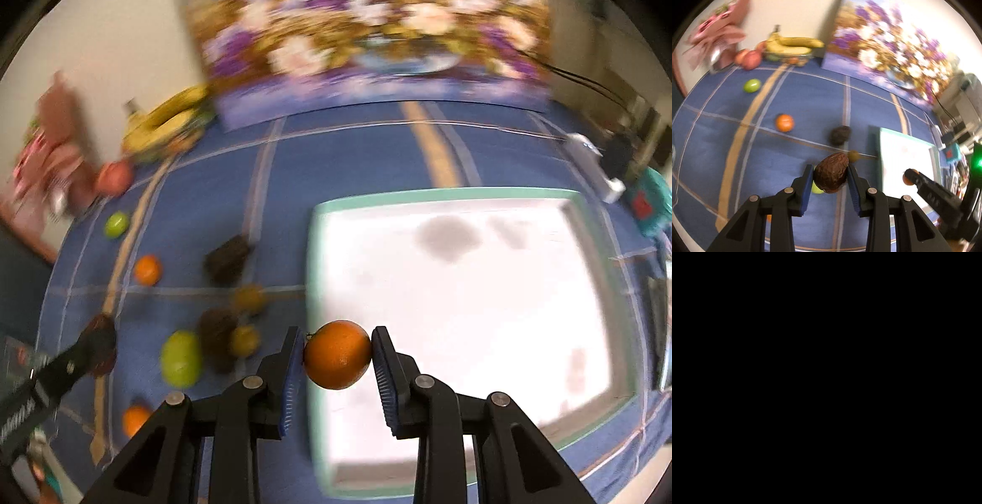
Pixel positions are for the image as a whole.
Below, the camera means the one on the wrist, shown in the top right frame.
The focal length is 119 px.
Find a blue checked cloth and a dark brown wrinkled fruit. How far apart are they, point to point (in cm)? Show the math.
Blue checked cloth: pixel (798, 155), depth ≈ 22.1 cm
Dark brown wrinkled fruit: pixel (831, 172), depth ≈ 10.7 cm
Difference across the image ≈ 6.1 cm
Depth difference = 22.1 − 10.7 = 11.4 cm
Straight-line distance = √(difference across the image² + depth difference²) = √(6.1² + 11.4²) = 12.9 cm
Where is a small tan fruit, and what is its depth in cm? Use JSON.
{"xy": [853, 156], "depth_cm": 22.9}
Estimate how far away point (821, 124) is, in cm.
26.6
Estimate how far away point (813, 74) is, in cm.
34.7
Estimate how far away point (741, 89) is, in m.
0.26
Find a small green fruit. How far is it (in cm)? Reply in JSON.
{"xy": [751, 85], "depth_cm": 24.1}
